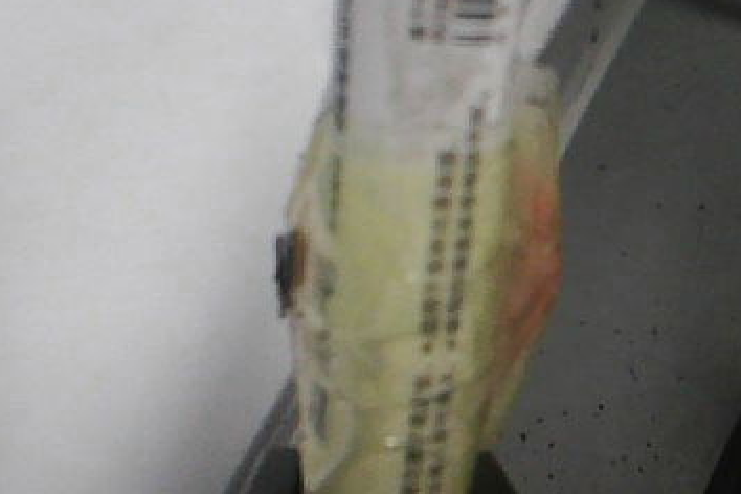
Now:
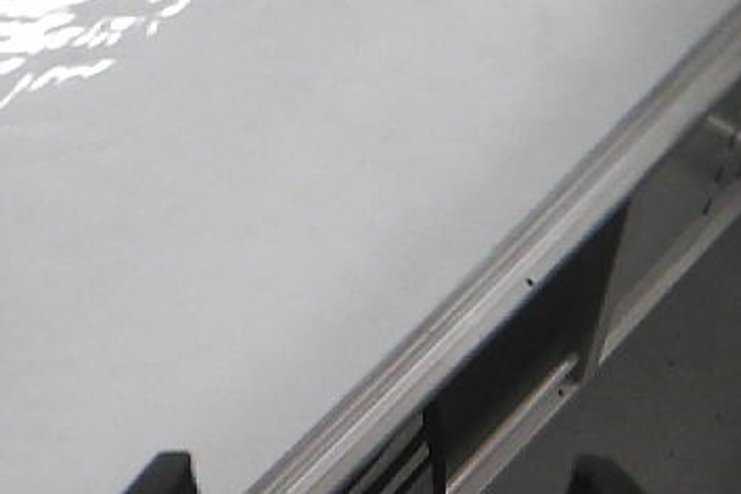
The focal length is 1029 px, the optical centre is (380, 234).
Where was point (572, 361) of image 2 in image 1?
hidden
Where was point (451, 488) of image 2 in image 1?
hidden
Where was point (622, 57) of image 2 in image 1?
hidden
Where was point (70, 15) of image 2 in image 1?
out of view
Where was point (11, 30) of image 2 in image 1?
out of view
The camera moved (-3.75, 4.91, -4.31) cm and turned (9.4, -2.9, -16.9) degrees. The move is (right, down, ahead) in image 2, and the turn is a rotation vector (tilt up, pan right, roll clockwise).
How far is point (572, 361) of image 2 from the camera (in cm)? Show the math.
Same point in image 1: hidden, so can't triangulate
Depth ≈ 69.2 cm
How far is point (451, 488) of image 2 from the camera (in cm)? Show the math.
Same point in image 1: hidden, so can't triangulate
Depth ≈ 64.8 cm
